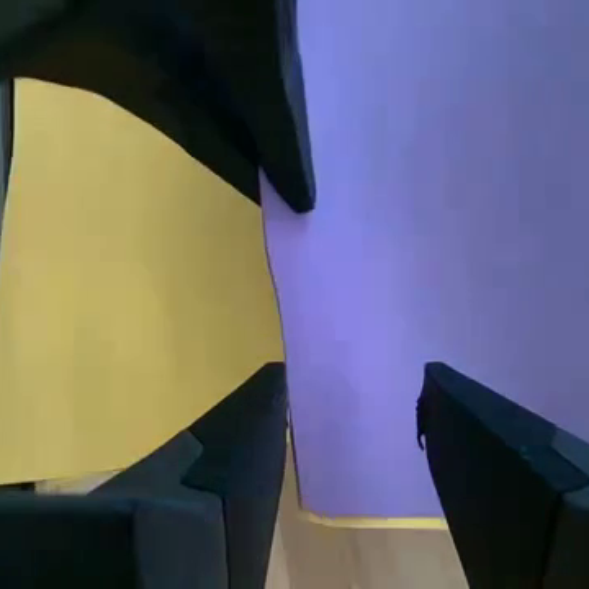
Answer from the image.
The horizontal offset in the image from the tool tip to the yellow sheet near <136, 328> is 8.7 cm left.
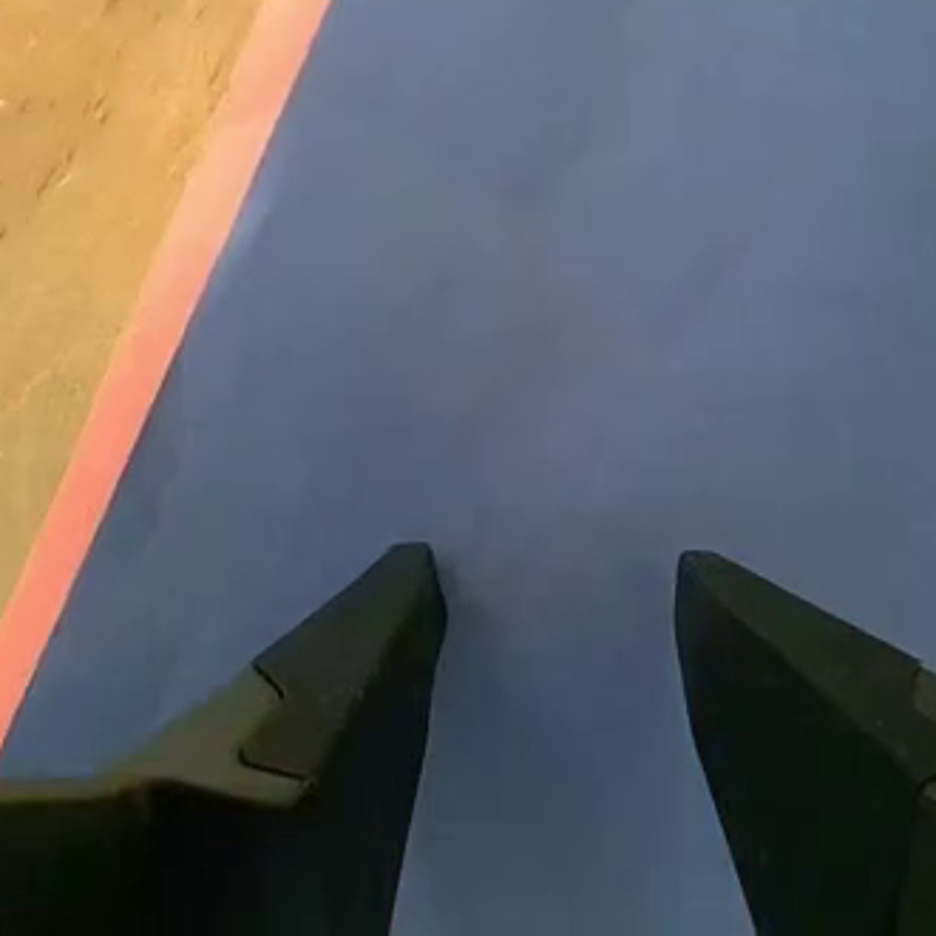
The horizontal offset in the image from the tool tip to the blue sheet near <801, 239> is 3.2 cm right.
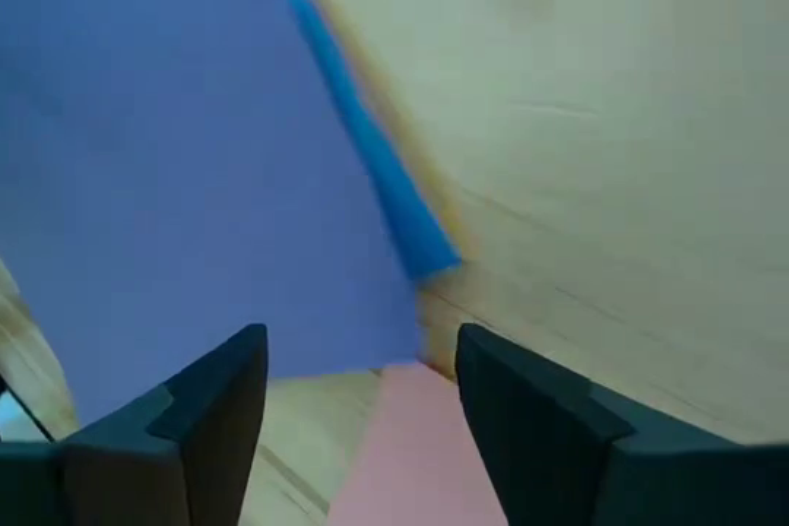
The horizontal offset in the image from the tool tip to the pink sheet near <417, 484> is 1.9 cm right.
